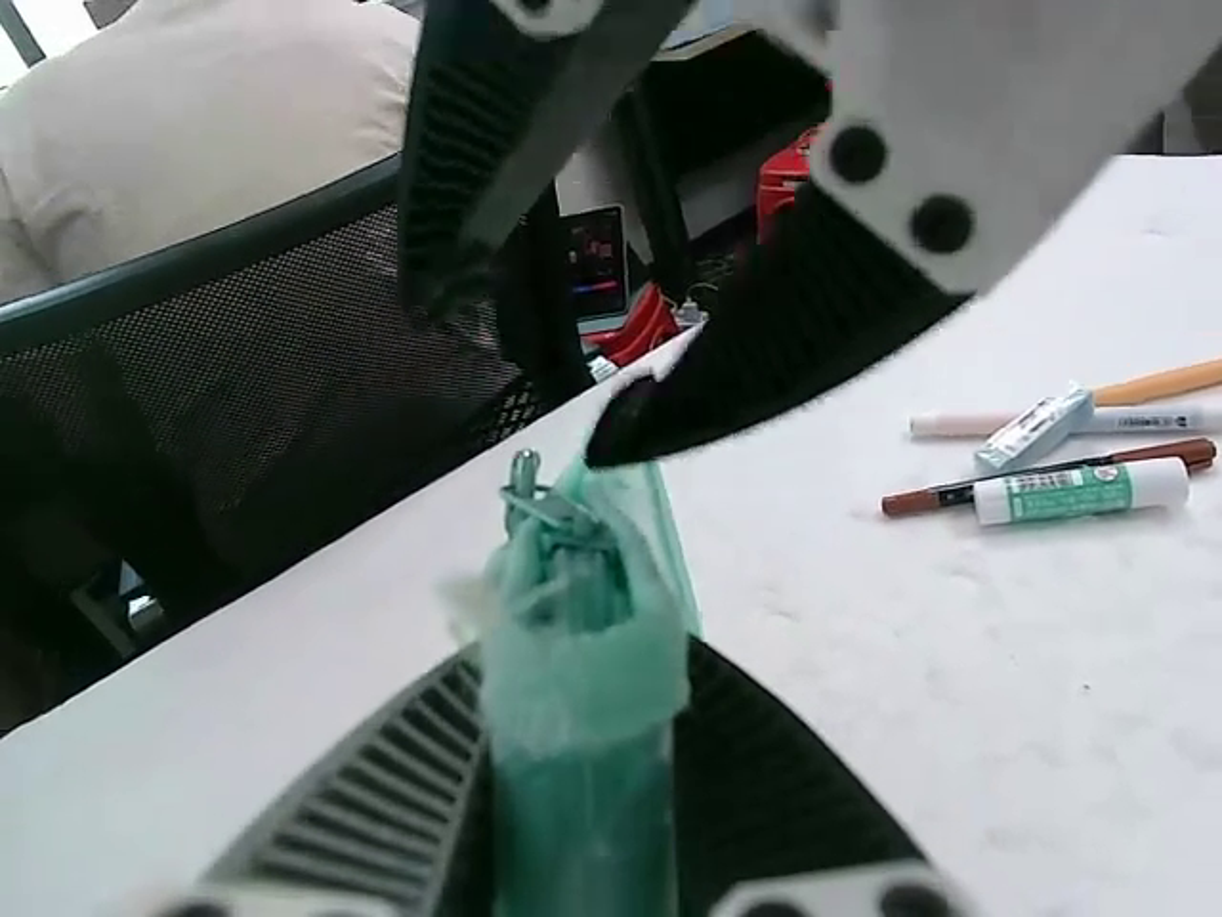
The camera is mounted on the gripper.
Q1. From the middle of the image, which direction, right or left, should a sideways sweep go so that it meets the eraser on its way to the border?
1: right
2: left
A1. 1

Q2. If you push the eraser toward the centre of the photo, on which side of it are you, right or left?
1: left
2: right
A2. 2

